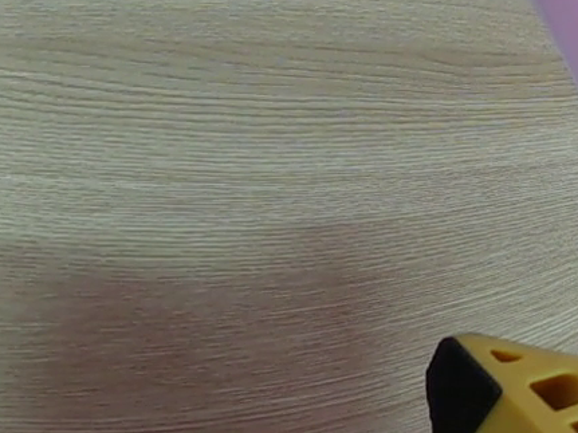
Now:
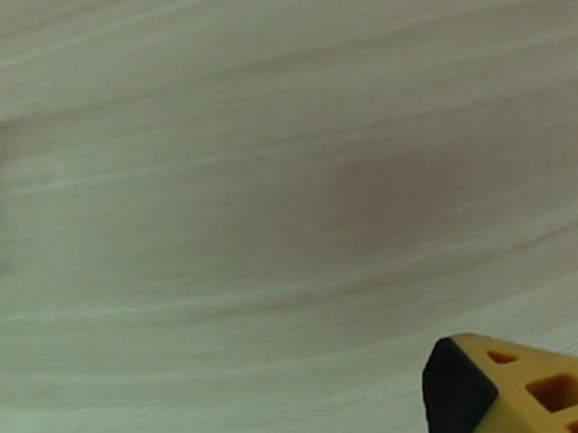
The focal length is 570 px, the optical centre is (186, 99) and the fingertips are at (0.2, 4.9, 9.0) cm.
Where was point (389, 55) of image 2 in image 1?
[214, 69]
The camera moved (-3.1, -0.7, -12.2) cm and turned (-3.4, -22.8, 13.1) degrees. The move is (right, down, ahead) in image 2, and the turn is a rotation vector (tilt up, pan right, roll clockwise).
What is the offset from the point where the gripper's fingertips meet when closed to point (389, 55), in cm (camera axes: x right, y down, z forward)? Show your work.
Match in image 1: (214, 69)
Lens distortion: too large to triangulate
Estimated depth ≈ 31.6 cm
Right of the camera ≈ 11.9 cm
Down from the camera ≈ -2.6 cm
Offset = (right, down, depth) - fingertips = (11.9, -2.6, 31.6) - (0.2, 4.9, 9.0) = (11.7, -7.5, 22.6) cm
Would closing now pinch that exact spot? no
